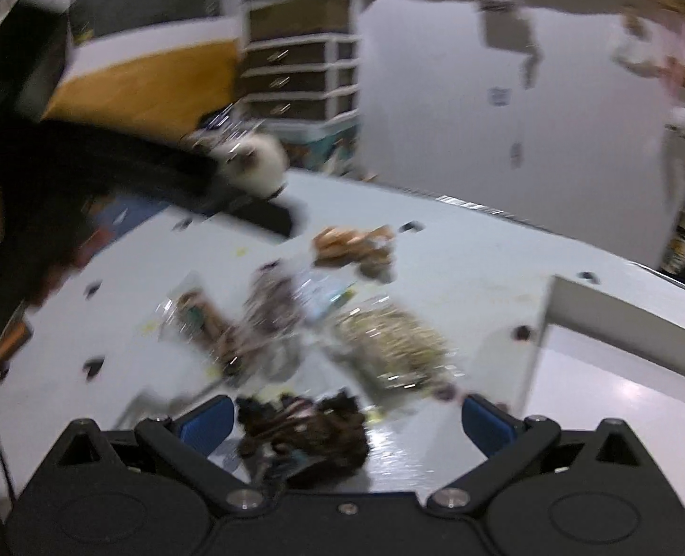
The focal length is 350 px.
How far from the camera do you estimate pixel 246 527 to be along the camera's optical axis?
0.048 metres

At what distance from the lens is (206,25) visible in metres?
1.052

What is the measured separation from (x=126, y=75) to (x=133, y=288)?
0.937m

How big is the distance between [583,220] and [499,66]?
0.541m

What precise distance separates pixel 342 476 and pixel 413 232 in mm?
338

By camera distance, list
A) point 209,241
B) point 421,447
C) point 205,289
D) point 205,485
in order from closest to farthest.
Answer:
point 205,485 → point 421,447 → point 205,289 → point 209,241

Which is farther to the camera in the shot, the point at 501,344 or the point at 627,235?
the point at 627,235

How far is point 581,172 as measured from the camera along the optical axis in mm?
859

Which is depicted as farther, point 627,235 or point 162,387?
point 627,235

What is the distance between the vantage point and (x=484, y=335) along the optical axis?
1.038ft

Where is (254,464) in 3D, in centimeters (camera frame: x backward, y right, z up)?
(-19.2, -5.5, -11.5)

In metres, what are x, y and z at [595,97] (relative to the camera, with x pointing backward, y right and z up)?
(-0.713, 0.709, 0.539)

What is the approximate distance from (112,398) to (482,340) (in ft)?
1.172

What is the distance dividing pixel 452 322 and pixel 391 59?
1.012m

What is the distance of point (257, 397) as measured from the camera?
27.1 centimetres

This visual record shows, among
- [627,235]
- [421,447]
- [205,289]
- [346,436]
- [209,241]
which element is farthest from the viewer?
[627,235]

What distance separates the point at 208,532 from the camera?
4.5 cm

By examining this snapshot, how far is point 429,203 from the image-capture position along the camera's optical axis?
54.3cm

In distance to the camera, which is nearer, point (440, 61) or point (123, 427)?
point (123, 427)

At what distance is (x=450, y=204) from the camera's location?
1.772ft

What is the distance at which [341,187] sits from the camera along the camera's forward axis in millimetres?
598

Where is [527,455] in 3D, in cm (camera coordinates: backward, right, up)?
(-6.9, 4.5, -4.2)

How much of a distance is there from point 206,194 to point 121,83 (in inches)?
46.03
